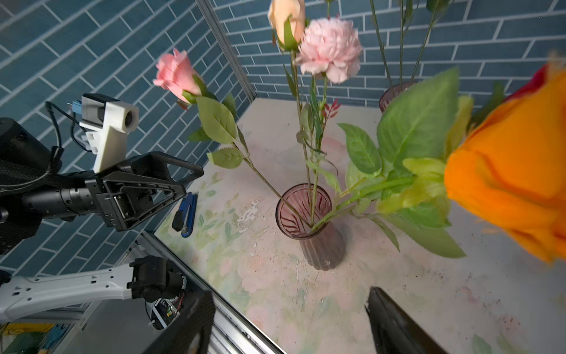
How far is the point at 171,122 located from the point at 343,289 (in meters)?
0.770

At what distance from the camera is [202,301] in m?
0.087

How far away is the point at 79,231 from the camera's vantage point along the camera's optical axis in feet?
1.996

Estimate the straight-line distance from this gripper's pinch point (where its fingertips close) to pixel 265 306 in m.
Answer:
0.454

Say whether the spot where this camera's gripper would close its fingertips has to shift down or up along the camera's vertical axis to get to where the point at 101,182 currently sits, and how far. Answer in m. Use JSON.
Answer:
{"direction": "up", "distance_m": 0.053}

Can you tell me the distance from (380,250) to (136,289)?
561 mm

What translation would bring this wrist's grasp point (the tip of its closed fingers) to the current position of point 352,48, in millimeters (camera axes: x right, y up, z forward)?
(71, 188, 121)

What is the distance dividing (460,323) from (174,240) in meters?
0.780

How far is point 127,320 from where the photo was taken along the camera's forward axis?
1.929 feet

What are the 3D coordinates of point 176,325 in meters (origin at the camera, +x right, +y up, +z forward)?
(-0.041, -0.048, 0.073)

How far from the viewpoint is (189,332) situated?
75 millimetres

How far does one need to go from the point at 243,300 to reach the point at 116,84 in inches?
27.13

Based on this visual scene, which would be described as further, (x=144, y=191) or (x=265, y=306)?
(x=265, y=306)

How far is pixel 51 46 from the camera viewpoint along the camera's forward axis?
0.482 meters

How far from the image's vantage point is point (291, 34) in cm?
23.9

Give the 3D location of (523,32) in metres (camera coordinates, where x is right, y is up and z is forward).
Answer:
(0.484, 0.297, 0.412)

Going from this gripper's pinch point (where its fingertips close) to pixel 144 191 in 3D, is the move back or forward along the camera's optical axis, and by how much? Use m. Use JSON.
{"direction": "forward", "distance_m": 0.143}

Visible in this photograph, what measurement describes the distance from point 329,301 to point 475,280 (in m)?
0.287

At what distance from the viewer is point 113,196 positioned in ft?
0.713

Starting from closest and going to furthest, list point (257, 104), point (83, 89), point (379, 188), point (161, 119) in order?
point (379, 188)
point (83, 89)
point (161, 119)
point (257, 104)

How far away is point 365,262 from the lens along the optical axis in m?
0.462

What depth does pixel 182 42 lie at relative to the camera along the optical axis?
2.334 ft

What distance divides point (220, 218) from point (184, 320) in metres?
0.624

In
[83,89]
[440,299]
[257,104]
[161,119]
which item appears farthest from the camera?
[257,104]

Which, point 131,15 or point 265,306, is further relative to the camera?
point 131,15

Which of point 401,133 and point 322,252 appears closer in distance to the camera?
point 401,133

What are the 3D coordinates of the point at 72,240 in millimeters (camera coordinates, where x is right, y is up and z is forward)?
(-652, -156, 601)
